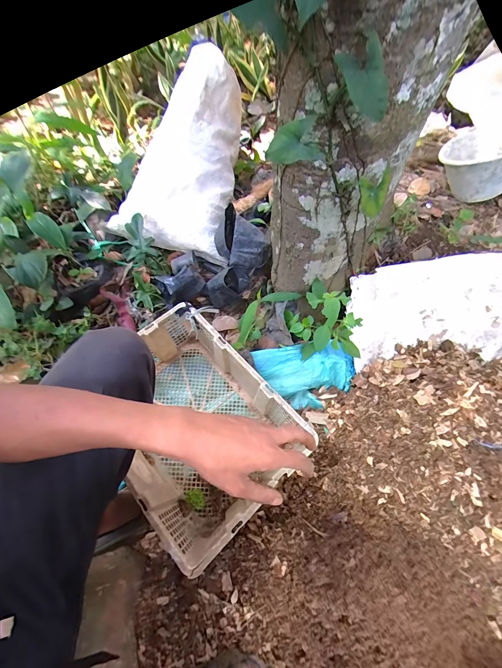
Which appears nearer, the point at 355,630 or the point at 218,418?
the point at 218,418

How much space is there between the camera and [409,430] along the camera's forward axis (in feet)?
2.044

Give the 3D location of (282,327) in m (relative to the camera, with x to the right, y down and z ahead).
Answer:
(0.087, -0.019, 0.794)

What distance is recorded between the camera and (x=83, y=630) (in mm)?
458

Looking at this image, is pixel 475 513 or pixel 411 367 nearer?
pixel 475 513

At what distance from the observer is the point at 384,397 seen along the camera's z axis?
0.732m

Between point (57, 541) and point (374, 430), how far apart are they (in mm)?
614

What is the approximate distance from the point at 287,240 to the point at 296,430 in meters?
0.493

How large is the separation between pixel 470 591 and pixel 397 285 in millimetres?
700

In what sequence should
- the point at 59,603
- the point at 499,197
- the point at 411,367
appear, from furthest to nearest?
the point at 499,197 → the point at 411,367 → the point at 59,603

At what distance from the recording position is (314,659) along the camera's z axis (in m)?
0.501

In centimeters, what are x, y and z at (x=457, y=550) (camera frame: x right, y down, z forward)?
(37.6, 39.5, 51.9)

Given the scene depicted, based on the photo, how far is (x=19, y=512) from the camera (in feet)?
1.117

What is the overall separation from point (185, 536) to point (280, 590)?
0.696 ft

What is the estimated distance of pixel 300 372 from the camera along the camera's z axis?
79.6 cm

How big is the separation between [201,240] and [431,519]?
91.8 centimetres

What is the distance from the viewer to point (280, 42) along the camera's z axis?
421 mm

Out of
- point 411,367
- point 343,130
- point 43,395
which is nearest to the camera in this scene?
point 43,395

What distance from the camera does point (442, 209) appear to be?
0.993 metres

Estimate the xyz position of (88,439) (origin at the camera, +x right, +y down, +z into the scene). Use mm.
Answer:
(-168, 109, 294)

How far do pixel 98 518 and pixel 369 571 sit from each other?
1.565 feet

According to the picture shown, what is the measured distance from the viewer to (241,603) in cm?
56.7

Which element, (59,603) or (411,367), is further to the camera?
(411,367)
